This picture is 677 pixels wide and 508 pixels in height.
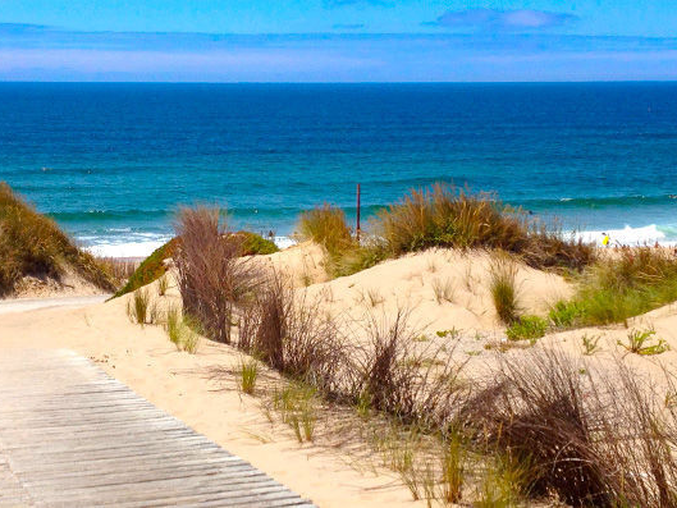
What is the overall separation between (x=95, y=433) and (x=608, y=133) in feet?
237

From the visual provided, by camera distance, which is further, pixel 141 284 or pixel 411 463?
pixel 141 284

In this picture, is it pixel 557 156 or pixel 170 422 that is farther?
pixel 557 156

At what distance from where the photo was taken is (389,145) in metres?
64.8

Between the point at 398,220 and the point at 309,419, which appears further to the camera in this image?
the point at 398,220

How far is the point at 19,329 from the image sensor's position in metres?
12.5

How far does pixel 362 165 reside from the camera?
169ft

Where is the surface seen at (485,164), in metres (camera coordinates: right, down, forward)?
(7.78, -4.73, 52.76)

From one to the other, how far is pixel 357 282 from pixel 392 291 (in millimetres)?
689

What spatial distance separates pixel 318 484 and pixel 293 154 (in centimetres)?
5328

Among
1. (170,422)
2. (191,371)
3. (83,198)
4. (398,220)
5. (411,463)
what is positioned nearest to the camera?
(411,463)

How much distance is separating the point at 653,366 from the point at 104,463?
5109 millimetres

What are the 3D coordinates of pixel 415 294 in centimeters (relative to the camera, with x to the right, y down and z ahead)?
(94, 50, 1229)

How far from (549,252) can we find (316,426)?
26.1 feet

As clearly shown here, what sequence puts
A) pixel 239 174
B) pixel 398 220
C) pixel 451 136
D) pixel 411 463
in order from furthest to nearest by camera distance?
pixel 451 136 → pixel 239 174 → pixel 398 220 → pixel 411 463

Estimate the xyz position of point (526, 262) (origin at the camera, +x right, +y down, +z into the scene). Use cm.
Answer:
(253, 12, 1341)

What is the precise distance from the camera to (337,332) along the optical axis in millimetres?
8243

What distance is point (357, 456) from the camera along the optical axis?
19.3 feet

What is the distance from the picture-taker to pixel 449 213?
45.0 feet

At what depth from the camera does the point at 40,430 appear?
616 cm

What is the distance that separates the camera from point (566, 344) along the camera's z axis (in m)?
9.59

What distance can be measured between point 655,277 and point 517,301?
1.62 metres

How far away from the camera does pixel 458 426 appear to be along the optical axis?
5.79 m
